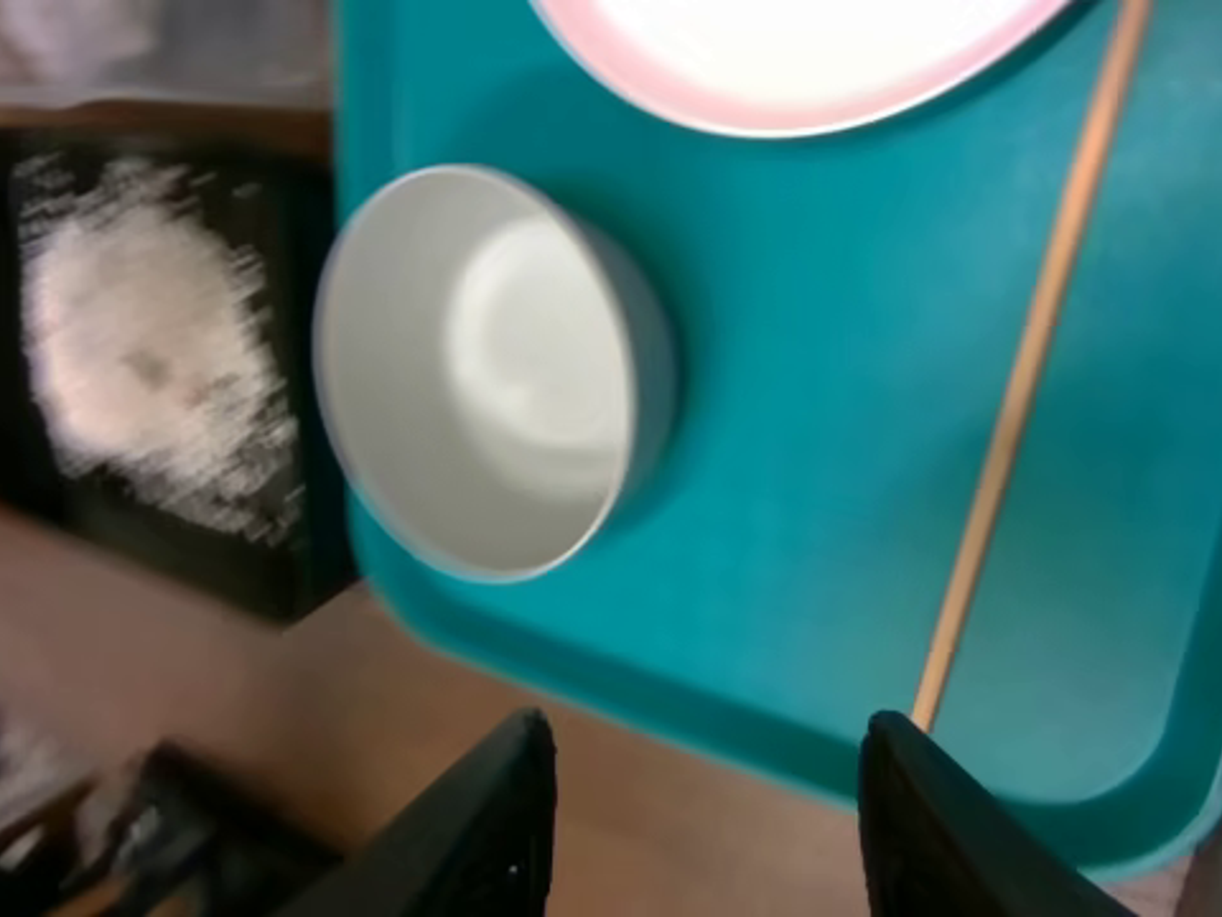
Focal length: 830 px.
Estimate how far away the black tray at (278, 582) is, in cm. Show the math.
Actual size ≈ 19.8 cm
Edges: (121, 136), (147, 564)
Apparent size = sqrt((147 - 121)^2 + (564 - 136)^2) = 429 px
Distance from the camera = focal length * actual size / apparent size = 830 * 19.8 / 429 = 38.3 cm
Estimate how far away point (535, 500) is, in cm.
28.0
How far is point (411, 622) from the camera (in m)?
0.319
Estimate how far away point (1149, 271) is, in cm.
19.4
